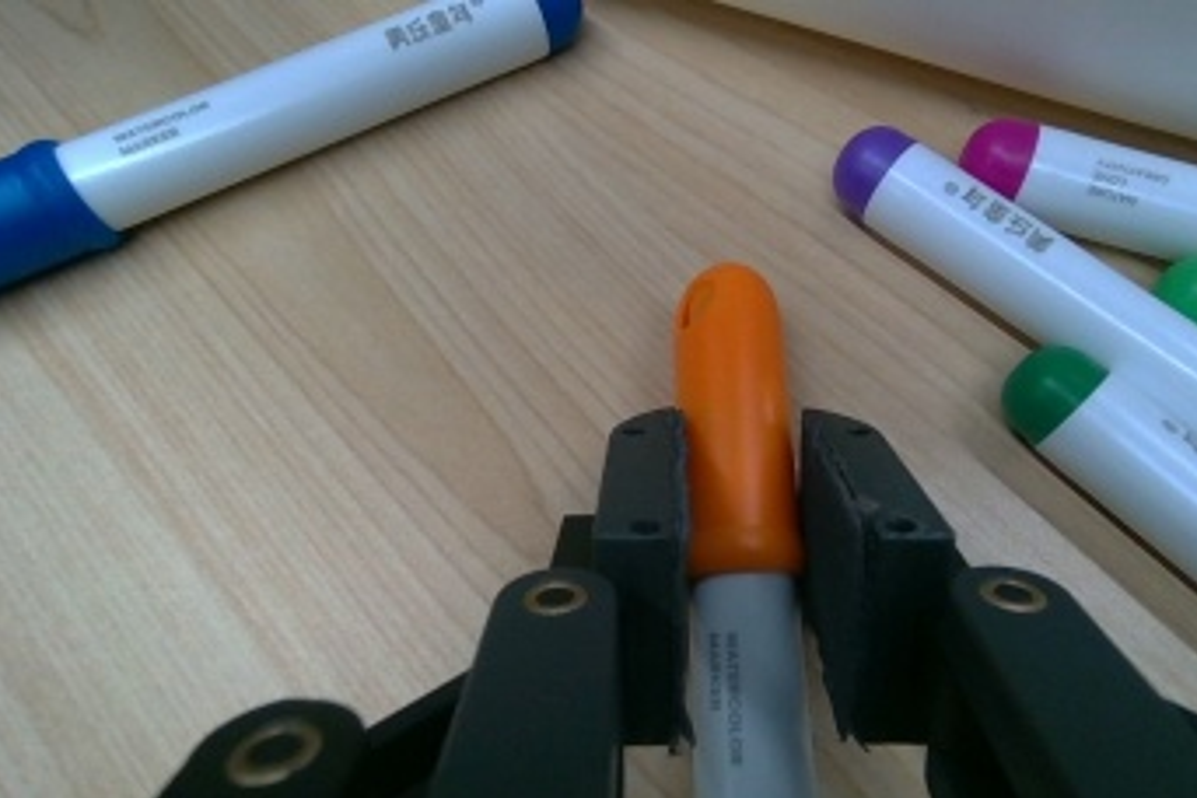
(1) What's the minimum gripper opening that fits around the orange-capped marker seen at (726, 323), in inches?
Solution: Edge to edge, the orange-capped marker seen at (726, 323) spans 0.5 in.
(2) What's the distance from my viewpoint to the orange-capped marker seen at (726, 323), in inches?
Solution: The orange-capped marker seen at (726, 323) sits 3.9 in from the camera.
